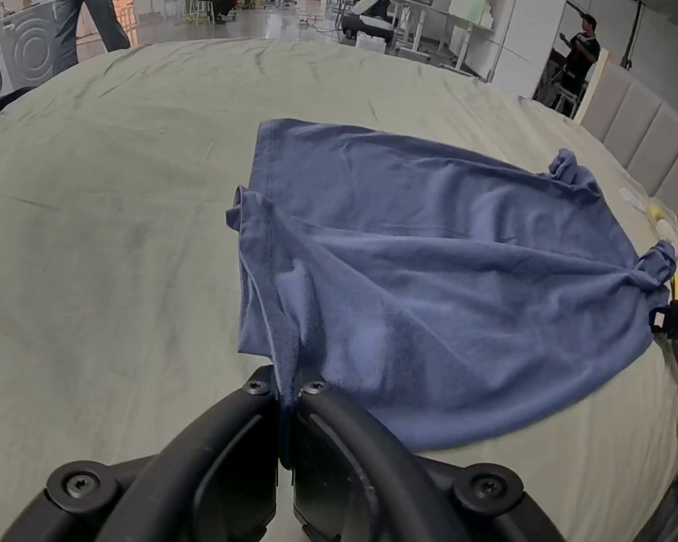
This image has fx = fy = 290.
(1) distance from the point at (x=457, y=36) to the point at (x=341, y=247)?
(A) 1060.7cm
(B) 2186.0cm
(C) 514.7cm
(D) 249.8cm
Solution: (C)
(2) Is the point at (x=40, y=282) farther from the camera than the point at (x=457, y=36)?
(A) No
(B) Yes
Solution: (A)
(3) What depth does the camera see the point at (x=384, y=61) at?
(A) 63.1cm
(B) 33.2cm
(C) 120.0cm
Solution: (A)
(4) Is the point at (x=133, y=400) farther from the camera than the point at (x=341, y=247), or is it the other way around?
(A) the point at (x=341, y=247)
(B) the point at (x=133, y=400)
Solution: (A)
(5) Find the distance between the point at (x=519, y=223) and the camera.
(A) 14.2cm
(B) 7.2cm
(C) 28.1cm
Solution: (C)
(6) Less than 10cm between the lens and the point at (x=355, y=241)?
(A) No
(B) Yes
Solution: (A)
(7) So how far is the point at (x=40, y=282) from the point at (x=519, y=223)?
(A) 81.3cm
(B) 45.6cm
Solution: (B)
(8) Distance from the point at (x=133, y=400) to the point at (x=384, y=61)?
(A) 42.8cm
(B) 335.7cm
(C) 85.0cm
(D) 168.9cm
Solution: (C)
